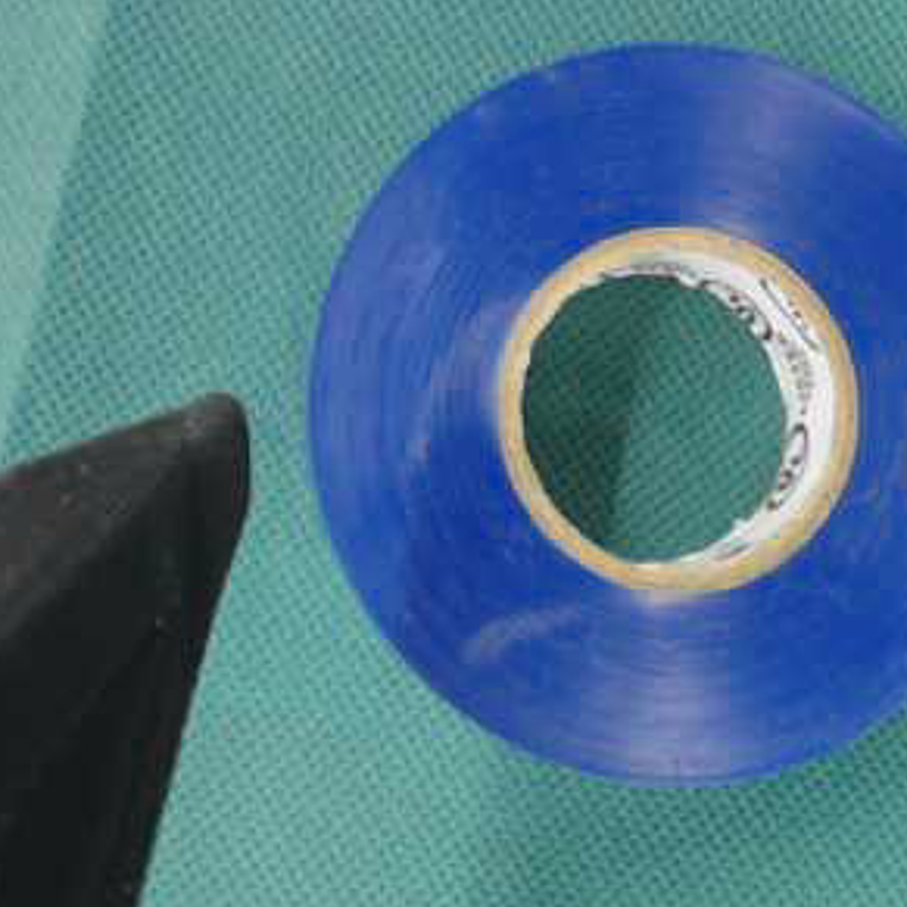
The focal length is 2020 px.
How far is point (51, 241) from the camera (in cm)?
21.7
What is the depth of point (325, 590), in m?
0.217
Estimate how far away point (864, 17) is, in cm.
22.9
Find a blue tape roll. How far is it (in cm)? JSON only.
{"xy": [699, 166], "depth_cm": 20.7}
